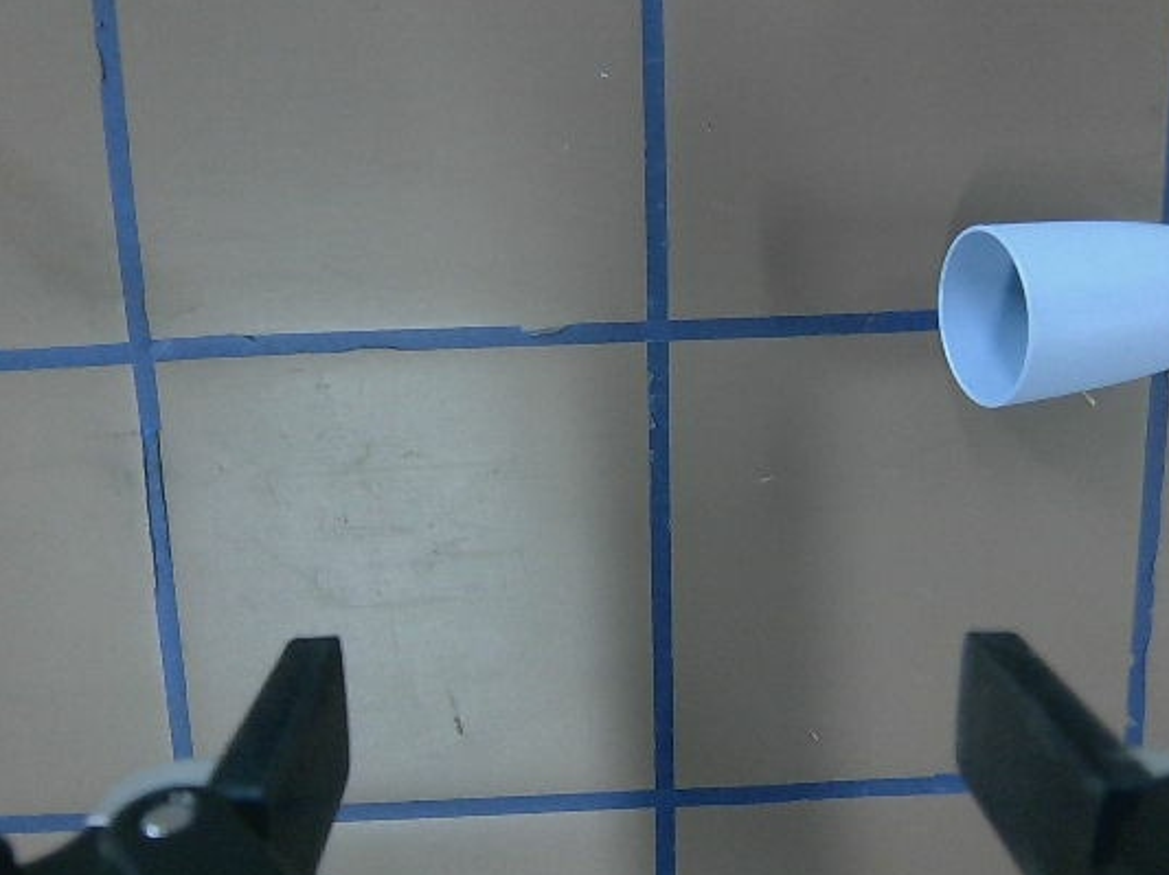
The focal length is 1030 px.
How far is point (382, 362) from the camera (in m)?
0.477
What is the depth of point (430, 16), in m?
0.450
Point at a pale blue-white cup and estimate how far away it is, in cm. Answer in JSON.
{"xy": [1053, 308], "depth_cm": 40.4}
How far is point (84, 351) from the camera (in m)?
0.473
